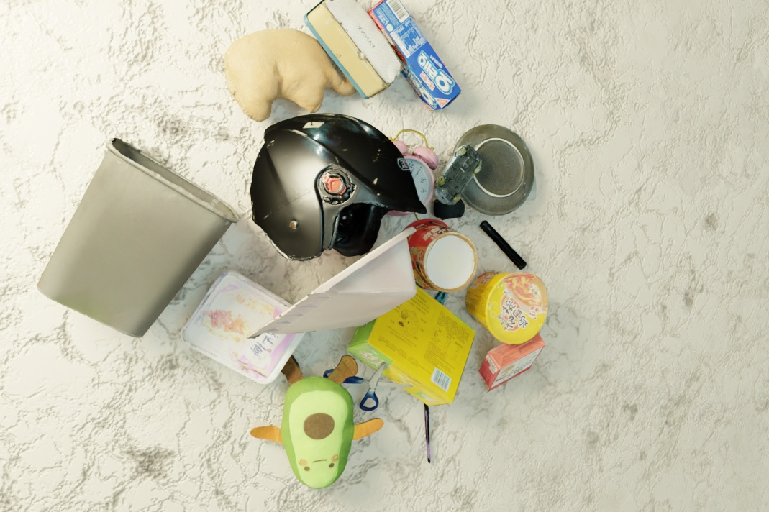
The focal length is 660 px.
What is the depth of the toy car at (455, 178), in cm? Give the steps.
Edge pixels: (475, 149), (439, 202)
Physical span across the view ≈ 11.6 cm
Span in the image = sqrt((475 - 439)^2 + (202 - 149)^2) = 64 px
Distance from the camera = focal length * physical span / span in the image = 660 * 11.6 / 64 = 119.6 cm
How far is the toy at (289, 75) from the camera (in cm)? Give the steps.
Edge pixels: (228, 89), (355, 90)
Physical span across the view ≈ 20.5 cm
Span in the image = sqrt((355 - 228)^2 + (90 - 89)^2) = 127 px
Distance from the camera = focal length * physical span / span in the image = 660 * 20.5 / 127 = 106.5 cm
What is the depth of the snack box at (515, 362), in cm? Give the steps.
Edge pixels: (481, 376), (543, 340)
Physical span across the view ≈ 14.2 cm
Span in the image = sqrt((543 - 481)^2 + (376 - 340)^2) = 72 px
Distance from the camera = focal length * physical span / span in the image = 660 * 14.2 / 72 = 130.2 cm
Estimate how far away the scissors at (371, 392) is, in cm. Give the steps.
Edge pixels: (322, 373), (383, 372)
Physical span across the view ≈ 10.7 cm
Span in the image = sqrt((383 - 322)^2 + (373 - 372)^2) = 61 px
Distance from the camera = focal length * physical span / span in the image = 660 * 10.7 / 61 = 115.8 cm
